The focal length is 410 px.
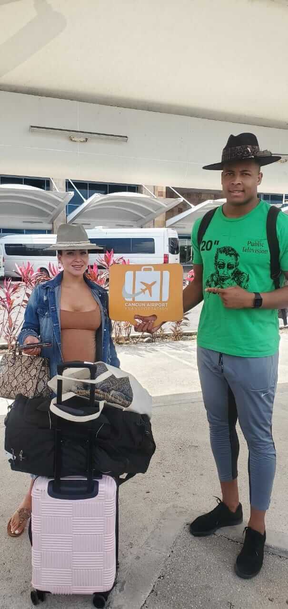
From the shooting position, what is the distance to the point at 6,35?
8.46 feet

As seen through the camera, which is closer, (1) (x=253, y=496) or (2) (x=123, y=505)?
(1) (x=253, y=496)

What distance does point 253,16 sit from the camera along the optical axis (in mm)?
2506

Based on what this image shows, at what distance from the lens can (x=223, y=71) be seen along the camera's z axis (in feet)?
10.1

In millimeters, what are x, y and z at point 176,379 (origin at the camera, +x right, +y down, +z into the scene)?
(385, 879, 4781)

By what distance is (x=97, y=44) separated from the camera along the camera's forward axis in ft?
8.97

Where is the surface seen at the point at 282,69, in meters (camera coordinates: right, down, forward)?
(1.03, -1.75, 3.04)

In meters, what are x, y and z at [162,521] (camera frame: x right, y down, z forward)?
(0.10, 1.15, 2.16)

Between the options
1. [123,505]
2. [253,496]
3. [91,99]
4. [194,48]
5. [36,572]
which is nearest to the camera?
[36,572]

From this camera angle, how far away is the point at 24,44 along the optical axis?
270cm

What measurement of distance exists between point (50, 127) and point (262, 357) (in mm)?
2629

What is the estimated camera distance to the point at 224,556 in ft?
6.09

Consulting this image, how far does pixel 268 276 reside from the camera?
1.71 metres

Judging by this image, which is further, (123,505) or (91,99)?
(91,99)

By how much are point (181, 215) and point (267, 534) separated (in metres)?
20.0

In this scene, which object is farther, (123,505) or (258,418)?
(123,505)

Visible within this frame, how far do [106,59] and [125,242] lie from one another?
15.4m

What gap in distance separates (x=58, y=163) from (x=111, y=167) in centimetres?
47

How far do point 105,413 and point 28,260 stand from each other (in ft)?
59.6

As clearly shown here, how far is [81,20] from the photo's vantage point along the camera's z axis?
2508mm

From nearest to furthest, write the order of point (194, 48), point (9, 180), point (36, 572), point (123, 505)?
point (36, 572)
point (123, 505)
point (194, 48)
point (9, 180)

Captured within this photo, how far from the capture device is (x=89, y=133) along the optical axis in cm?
341

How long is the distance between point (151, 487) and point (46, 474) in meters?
1.19
